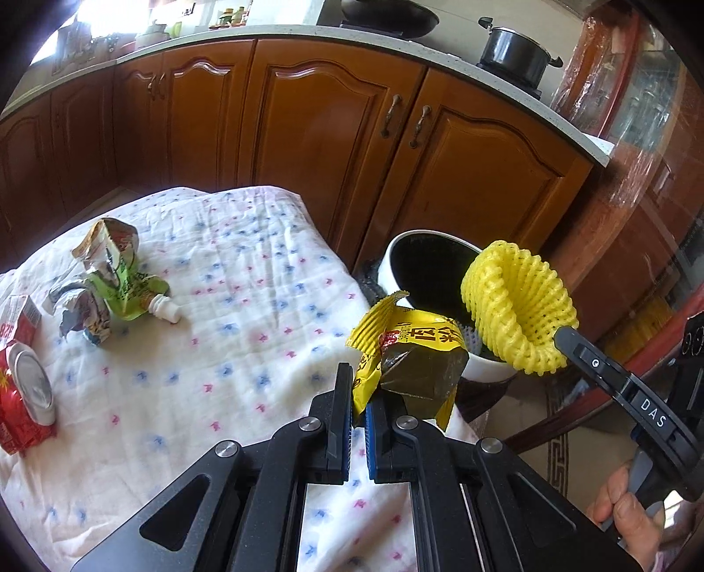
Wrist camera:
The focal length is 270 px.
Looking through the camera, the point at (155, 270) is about 21.9 cm away.
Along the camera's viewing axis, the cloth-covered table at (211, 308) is 21.3 cm out.
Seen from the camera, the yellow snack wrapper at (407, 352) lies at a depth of 9.7 cm.
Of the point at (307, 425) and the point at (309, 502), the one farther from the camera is the point at (309, 502).
